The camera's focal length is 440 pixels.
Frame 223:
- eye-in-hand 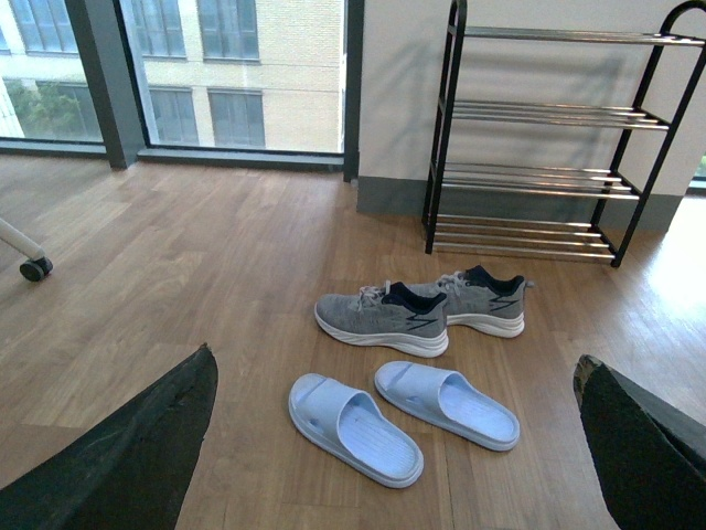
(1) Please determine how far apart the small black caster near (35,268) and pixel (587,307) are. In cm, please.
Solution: 123.1 centimeters
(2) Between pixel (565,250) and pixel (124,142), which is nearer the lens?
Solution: Pixel (565,250)
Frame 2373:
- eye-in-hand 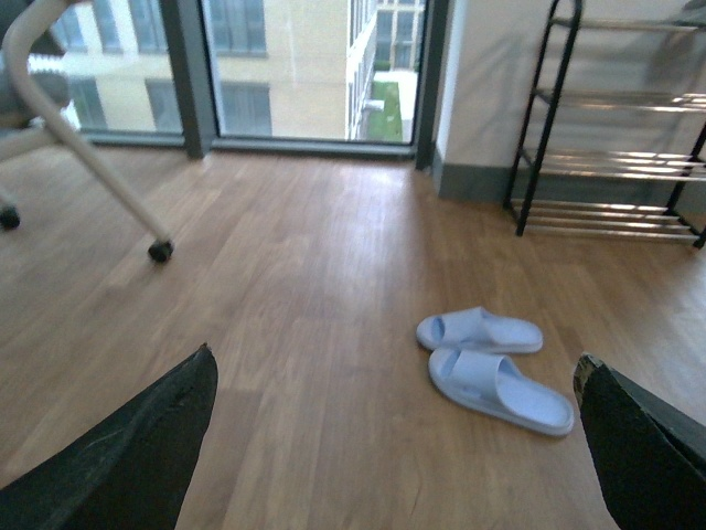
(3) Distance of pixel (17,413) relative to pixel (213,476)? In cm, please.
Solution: 34.7 centimeters
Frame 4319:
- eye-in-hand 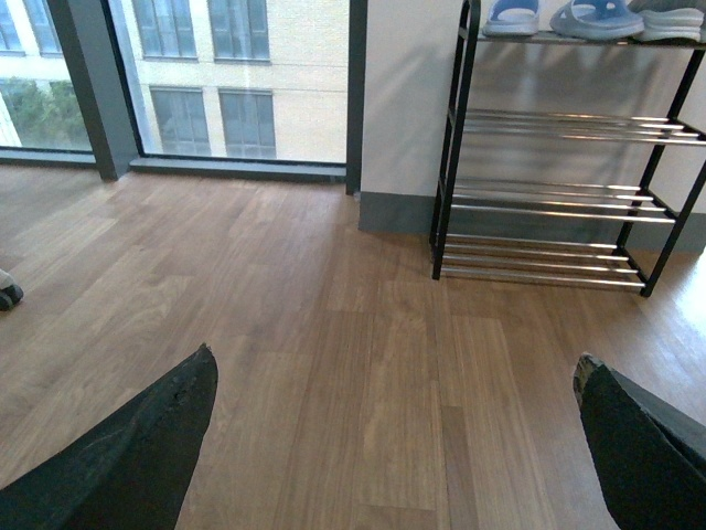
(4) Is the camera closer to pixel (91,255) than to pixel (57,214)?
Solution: Yes
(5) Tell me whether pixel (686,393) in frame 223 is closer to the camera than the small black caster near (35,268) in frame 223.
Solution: Yes
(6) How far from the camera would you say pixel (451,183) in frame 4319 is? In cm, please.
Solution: 95.8 centimeters
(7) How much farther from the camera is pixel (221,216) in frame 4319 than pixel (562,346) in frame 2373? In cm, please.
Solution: 52.4 centimeters
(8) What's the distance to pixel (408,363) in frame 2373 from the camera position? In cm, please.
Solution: 79.3 centimeters
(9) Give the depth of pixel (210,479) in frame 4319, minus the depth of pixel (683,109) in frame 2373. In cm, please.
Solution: -55.8 centimeters
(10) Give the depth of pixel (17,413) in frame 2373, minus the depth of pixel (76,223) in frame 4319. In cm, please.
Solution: -61.6 centimeters
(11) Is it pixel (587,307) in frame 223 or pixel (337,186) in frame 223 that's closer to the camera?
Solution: Pixel (587,307) in frame 223
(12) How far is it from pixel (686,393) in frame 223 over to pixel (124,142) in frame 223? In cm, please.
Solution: 185.8 centimeters
